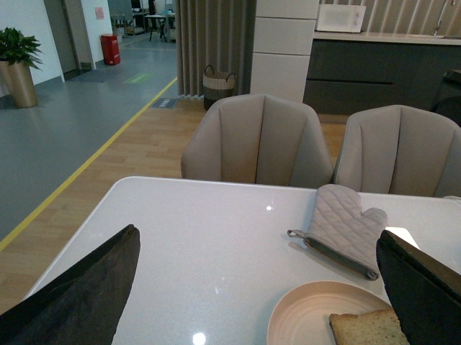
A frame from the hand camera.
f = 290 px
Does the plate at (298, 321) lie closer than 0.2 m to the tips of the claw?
No
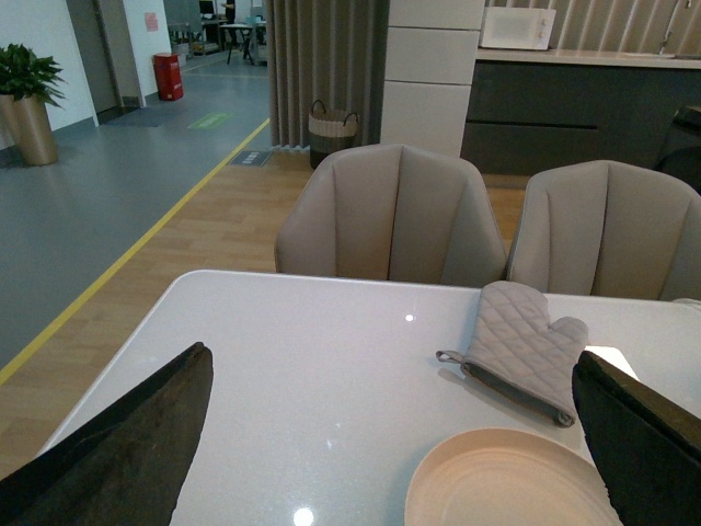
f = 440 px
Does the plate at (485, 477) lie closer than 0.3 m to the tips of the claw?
No
